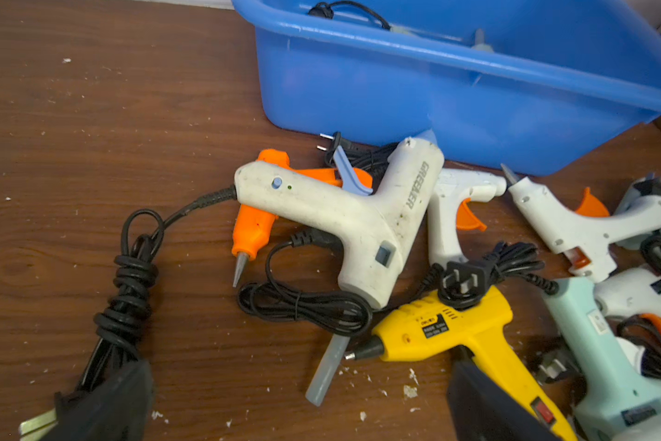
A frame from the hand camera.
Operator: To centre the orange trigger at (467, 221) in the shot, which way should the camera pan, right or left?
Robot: right
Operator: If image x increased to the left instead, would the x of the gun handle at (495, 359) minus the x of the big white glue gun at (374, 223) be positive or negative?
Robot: negative
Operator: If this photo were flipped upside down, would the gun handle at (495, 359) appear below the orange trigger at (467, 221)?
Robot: no
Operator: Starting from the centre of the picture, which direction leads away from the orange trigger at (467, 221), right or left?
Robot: left
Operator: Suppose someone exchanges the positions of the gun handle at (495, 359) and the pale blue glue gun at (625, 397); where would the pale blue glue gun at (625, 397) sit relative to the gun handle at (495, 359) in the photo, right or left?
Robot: left
